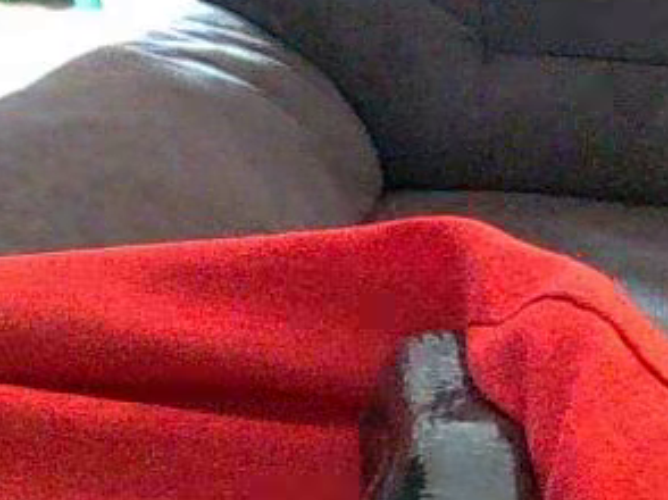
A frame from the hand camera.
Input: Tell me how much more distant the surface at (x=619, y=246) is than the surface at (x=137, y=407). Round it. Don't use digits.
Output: sixty-two centimetres
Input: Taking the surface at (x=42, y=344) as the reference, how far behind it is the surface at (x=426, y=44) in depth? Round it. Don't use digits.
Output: seventy-three centimetres
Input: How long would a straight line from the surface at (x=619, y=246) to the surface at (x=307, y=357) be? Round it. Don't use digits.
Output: sixty-seven centimetres
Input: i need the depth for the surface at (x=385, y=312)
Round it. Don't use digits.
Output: ten centimetres
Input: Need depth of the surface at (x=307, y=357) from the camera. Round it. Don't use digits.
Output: ten centimetres
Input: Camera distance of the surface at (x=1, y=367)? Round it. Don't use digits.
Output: ten centimetres
